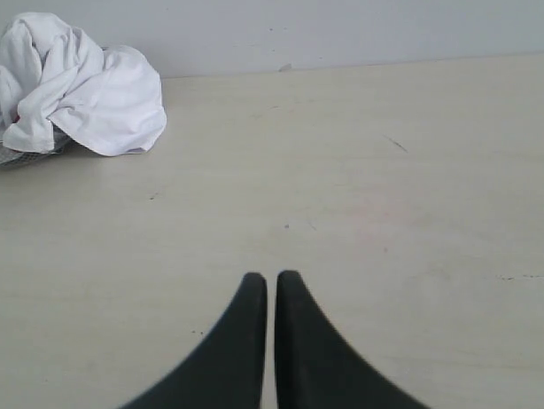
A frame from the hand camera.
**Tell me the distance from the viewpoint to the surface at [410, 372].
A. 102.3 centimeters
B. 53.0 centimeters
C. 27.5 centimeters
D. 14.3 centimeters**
C

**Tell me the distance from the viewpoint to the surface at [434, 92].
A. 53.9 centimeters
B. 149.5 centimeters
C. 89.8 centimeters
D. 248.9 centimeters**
A

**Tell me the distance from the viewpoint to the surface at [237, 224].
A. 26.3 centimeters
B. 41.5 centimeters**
B

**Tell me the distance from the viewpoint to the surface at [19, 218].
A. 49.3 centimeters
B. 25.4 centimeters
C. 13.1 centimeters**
A

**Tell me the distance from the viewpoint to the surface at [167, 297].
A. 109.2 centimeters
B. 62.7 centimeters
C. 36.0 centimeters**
C

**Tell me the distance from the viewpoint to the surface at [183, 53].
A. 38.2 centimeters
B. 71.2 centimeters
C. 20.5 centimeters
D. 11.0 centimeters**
B

